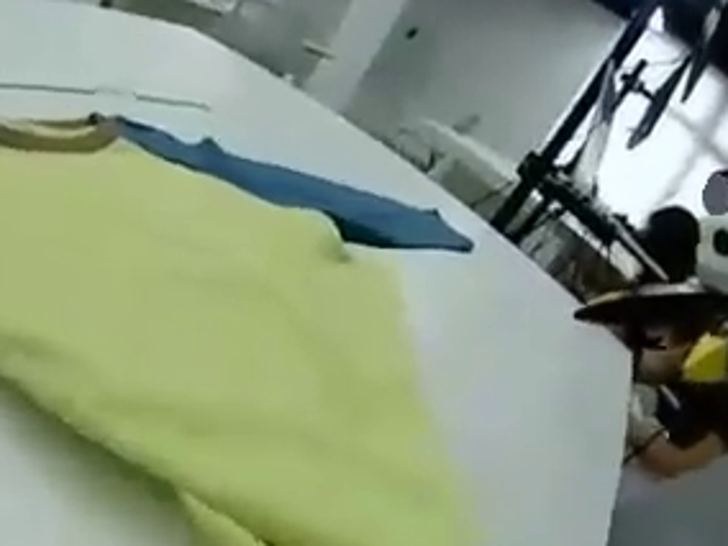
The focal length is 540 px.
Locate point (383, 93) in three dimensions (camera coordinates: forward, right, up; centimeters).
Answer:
(502.0, 22.2, 173.2)

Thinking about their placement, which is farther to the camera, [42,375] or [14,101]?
[14,101]

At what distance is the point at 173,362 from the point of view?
19.8 cm

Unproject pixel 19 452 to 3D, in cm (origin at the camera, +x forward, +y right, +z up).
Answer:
(14.0, -11.0, -5.4)

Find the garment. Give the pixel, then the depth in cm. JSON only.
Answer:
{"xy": [183, 349], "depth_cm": 21.0}

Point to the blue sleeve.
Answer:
(314, 198)

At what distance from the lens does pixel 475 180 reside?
253.0 cm

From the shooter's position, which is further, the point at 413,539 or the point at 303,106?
the point at 303,106

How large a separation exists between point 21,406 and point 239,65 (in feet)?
3.098

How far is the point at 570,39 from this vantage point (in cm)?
431.3

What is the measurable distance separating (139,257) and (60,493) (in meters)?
0.143

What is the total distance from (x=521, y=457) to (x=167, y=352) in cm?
22.9

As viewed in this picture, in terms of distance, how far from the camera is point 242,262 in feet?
1.015

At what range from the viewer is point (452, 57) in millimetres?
4730

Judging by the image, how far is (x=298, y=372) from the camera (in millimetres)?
244

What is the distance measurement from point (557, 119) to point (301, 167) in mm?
4467

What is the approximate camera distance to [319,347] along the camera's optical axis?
276 mm

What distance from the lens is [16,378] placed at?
0.155 m

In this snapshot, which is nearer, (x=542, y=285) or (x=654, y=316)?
(x=654, y=316)
